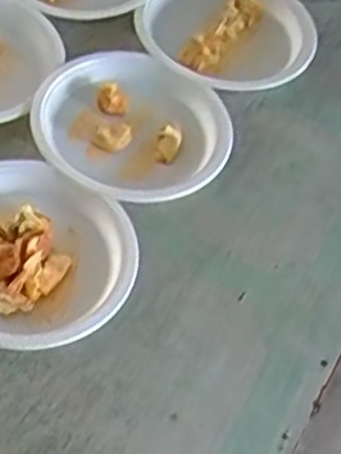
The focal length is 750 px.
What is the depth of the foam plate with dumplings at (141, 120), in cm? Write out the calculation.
Edge pixels: (29, 126), (233, 126)
Physical span: about 21.4 cm
Span in pixels = 233 - 29 = 204 px
Distance = focal length * physical span / span in pixels = 750 * 21.4 / 204 = 78.7 cm
